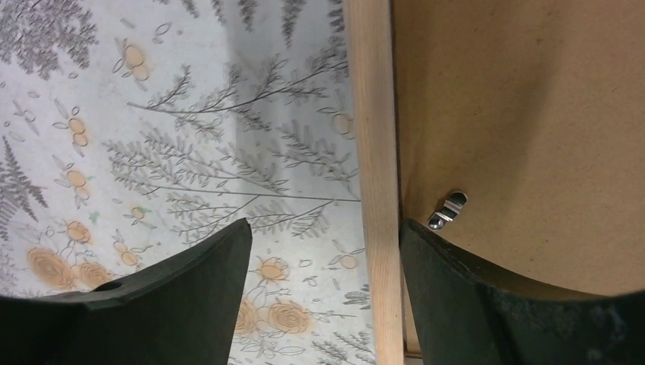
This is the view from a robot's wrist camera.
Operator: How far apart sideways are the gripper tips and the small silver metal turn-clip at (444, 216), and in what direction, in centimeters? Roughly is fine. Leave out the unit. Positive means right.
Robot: 6
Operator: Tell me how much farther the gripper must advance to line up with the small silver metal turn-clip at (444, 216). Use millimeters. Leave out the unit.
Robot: 6
